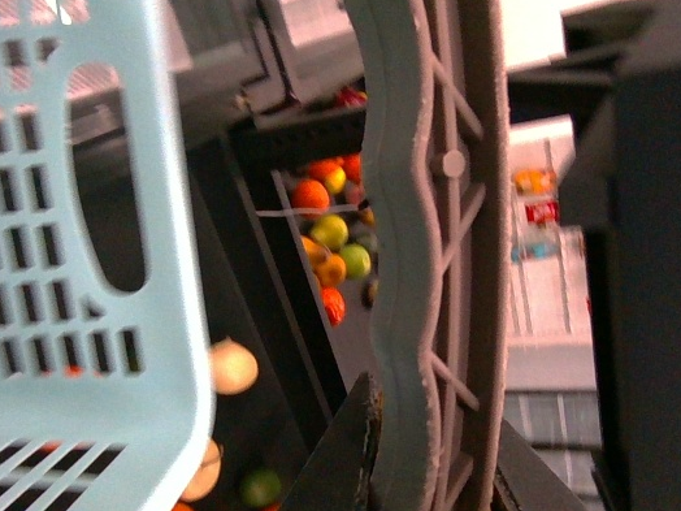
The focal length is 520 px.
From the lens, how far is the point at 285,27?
31.21 inches

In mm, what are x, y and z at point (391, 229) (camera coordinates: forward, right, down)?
(66, 7, -3)

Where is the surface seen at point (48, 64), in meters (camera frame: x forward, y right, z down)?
(0.224, -0.122, -0.080)

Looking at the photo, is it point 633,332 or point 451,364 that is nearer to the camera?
point 451,364

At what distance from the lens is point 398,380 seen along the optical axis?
0.065 m

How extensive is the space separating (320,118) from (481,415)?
2.303 ft

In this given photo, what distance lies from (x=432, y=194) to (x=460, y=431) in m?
0.032

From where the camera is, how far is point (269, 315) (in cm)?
87.8

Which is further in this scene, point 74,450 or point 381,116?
point 74,450

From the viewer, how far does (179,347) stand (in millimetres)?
251

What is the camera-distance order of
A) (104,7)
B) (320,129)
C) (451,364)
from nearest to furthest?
1. (451,364)
2. (104,7)
3. (320,129)

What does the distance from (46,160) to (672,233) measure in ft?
0.979

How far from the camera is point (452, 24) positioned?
0.068 metres

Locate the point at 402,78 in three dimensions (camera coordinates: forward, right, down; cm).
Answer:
(6.5, 0.8, -2.2)

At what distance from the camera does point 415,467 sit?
6.4cm

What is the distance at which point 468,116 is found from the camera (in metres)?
0.068

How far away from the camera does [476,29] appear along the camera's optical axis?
0.068 meters

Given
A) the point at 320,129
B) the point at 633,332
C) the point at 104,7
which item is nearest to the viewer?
the point at 104,7

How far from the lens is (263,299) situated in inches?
34.09

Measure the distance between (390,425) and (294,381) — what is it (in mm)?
898

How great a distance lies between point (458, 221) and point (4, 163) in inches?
9.09

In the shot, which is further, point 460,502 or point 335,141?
point 335,141
